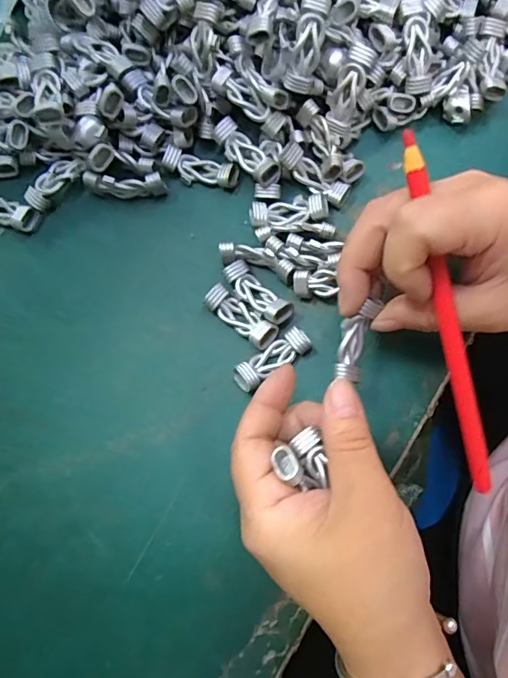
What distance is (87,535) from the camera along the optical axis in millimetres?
265

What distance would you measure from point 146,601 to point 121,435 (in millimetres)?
86

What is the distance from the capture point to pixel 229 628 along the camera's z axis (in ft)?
0.799

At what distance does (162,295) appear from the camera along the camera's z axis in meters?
0.299

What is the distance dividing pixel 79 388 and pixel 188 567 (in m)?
0.114

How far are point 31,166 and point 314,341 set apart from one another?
0.202 meters

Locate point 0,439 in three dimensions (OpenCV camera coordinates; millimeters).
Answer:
(-137, 56, 284)

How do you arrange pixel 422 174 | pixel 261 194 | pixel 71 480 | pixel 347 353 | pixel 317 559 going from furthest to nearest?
pixel 261 194 → pixel 71 480 → pixel 347 353 → pixel 422 174 → pixel 317 559

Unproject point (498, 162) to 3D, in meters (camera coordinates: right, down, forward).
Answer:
(0.150, -0.107, 0.298)

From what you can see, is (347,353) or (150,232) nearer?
(347,353)

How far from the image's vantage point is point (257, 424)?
0.721 ft

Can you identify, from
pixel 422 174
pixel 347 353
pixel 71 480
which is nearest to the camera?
pixel 422 174

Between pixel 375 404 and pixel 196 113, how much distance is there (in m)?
0.202

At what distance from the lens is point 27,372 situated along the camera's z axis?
294mm

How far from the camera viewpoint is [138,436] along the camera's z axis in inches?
10.91

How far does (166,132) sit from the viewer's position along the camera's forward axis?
1.048 ft

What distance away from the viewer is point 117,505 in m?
0.267

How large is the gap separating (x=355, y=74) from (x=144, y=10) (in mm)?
130

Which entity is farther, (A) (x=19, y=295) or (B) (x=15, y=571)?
(A) (x=19, y=295)

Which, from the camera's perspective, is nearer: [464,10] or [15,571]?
[15,571]

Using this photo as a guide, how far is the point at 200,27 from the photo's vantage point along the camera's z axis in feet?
0.971

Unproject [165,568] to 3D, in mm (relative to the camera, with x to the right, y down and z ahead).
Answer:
(-45, 119, 256)

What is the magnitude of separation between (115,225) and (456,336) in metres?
0.208
